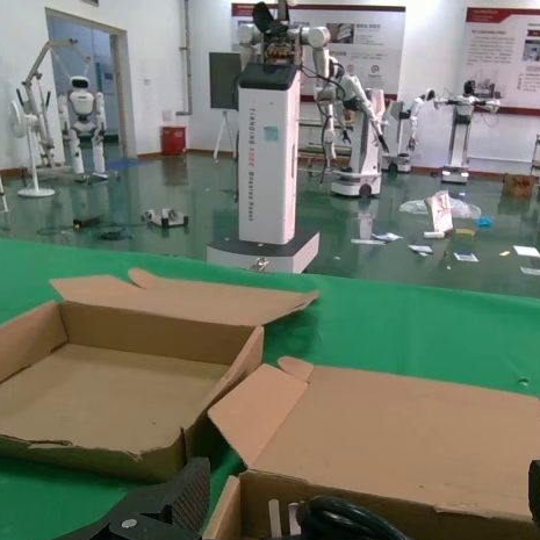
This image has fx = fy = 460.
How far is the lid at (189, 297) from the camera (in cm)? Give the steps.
Physical size ≈ 30.8 cm
Edges: (51, 280), (294, 311)
Size in pixels = sqrt((294 - 51)^2 + (311 - 280)^2) = 245 px
Distance from the camera = focal length * physical size / size in pixels = 460 * 30.8 / 245 = 57.8 cm
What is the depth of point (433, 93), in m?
6.741
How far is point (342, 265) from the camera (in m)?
3.283
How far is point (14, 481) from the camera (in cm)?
33.6
